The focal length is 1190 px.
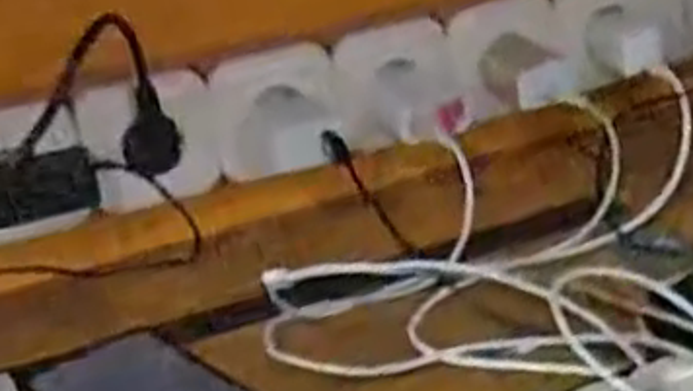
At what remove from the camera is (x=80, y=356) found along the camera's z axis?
67.1 cm

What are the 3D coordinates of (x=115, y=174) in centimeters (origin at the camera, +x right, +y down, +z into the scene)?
(-13.8, -1.3, 72.3)

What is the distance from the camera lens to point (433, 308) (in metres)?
0.651

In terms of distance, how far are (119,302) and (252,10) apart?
0.225 m

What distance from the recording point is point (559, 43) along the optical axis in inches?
32.32

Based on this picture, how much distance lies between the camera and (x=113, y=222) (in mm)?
794

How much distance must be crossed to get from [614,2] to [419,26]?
0.490 feet

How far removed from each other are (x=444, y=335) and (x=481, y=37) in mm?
241

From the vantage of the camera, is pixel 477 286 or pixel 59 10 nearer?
pixel 477 286

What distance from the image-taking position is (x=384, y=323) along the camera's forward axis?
26.31 inches

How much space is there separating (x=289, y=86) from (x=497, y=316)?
0.206m

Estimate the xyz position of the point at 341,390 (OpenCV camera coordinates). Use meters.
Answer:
(-0.002, 0.100, 0.611)

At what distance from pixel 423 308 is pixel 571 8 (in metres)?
0.278

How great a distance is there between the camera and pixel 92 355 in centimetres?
67.4

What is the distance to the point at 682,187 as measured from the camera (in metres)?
0.769

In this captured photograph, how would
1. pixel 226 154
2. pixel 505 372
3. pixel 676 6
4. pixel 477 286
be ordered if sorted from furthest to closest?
pixel 676 6 > pixel 226 154 > pixel 477 286 > pixel 505 372

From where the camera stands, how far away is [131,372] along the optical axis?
65.1cm

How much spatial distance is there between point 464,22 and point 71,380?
1.124 ft

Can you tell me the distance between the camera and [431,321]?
2.127ft

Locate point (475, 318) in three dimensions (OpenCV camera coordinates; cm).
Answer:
(7.1, 6.7, 64.8)

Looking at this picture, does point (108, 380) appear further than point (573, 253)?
No

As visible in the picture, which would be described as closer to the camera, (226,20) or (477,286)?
(477,286)

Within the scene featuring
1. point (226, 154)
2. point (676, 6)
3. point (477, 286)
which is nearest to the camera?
point (477, 286)
